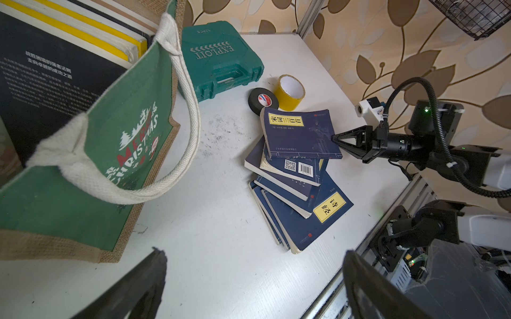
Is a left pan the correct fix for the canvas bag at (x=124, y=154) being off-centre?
yes
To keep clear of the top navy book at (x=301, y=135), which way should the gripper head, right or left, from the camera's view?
left
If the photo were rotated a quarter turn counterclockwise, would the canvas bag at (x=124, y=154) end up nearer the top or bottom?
bottom
